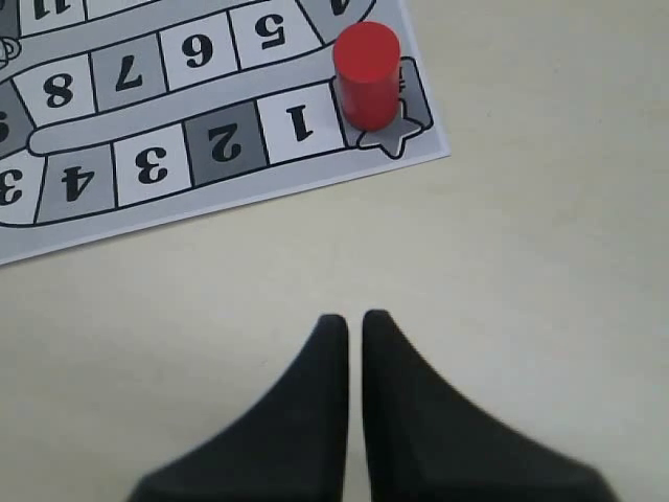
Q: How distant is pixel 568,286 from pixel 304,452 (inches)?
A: Roughly 9.5 inches.
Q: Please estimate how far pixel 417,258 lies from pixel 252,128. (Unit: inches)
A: Approximately 4.9 inches.
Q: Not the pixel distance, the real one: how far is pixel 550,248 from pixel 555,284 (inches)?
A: Just about 0.8 inches.
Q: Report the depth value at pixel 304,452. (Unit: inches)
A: It's about 2.4 inches away.
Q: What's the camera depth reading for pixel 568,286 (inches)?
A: Roughly 10.6 inches.
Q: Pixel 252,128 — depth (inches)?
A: The camera is 12.2 inches from pixel 252,128.
